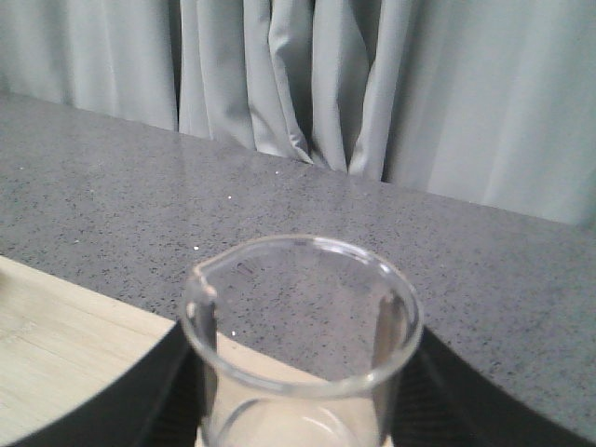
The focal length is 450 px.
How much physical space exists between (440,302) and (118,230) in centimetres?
26.4

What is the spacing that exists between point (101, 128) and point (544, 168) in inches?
20.93

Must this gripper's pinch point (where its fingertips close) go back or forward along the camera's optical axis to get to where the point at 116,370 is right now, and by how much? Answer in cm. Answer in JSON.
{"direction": "forward", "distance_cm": 11.3}

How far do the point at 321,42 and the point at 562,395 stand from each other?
1.247 ft

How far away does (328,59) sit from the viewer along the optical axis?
0.483 meters

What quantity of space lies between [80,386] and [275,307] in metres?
0.160

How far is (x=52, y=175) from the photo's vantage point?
46.9 centimetres

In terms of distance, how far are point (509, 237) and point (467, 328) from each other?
159 millimetres

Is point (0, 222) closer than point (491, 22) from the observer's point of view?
Yes

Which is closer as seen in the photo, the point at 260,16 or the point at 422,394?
the point at 422,394

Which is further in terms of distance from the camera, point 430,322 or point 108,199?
point 108,199

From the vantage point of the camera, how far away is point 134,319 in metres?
0.263

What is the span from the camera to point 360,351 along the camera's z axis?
113 millimetres

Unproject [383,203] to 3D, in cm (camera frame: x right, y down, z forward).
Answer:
(8.6, -1.0, 47.5)

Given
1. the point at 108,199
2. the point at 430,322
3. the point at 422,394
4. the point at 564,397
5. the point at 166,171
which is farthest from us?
the point at 166,171

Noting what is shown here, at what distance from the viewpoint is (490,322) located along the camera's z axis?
315 mm

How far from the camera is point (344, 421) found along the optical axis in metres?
0.081

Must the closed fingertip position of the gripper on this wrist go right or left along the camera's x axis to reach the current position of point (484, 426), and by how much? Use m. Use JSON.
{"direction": "right", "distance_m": 0.026}

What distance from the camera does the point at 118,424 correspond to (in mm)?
67

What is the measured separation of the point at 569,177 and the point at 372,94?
212 mm

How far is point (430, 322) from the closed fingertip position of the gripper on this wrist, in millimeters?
216

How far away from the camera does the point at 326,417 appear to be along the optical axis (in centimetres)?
8.0

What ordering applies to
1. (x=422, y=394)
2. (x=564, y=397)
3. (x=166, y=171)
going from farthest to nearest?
1. (x=166, y=171)
2. (x=564, y=397)
3. (x=422, y=394)

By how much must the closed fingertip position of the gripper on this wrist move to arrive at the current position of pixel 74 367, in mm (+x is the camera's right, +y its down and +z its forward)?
(-114, 45, 112)

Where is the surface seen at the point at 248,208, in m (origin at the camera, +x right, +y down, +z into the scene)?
(-0.052, -0.005, 0.442)

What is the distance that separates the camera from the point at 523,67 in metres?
0.432

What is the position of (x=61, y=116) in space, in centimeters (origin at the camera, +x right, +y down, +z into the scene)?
(-33.1, -13.3, 63.5)
